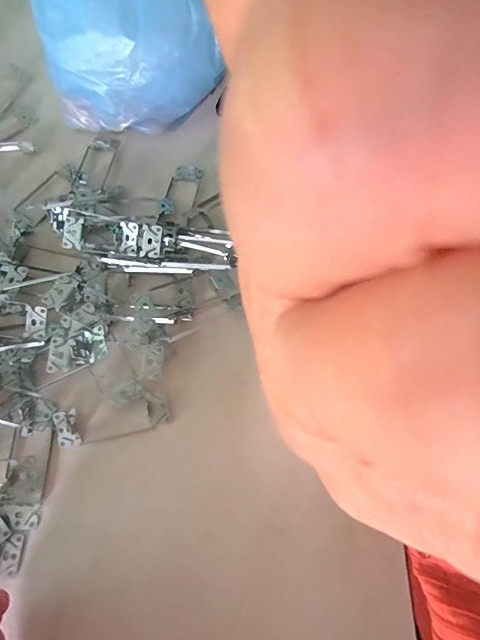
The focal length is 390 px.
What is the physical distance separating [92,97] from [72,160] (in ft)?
0.262

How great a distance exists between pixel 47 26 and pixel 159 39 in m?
0.126

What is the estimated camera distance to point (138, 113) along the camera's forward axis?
470 millimetres

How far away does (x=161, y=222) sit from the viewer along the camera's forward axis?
1.447 feet

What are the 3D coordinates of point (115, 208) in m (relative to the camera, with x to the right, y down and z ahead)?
(-0.145, -0.130, 0.456)

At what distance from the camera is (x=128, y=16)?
1.320ft

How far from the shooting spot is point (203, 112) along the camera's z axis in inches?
20.35

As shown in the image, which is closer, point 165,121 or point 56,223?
point 56,223

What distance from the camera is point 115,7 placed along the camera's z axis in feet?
1.315

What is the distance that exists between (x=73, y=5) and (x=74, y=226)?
8.99 inches

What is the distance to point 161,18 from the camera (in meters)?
0.407

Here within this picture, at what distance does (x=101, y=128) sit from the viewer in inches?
19.06

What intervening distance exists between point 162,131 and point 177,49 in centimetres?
9.5

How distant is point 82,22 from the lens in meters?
0.412

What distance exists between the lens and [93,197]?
17.82 inches

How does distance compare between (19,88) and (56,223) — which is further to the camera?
(19,88)

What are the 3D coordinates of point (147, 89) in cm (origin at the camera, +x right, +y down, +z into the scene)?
(-10.6, -26.3, 45.0)

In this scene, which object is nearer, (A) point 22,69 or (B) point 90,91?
(B) point 90,91

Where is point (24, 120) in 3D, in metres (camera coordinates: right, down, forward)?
(-0.279, -0.258, 0.507)

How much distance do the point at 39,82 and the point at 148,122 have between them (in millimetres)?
167

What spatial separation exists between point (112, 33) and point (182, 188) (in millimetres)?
166
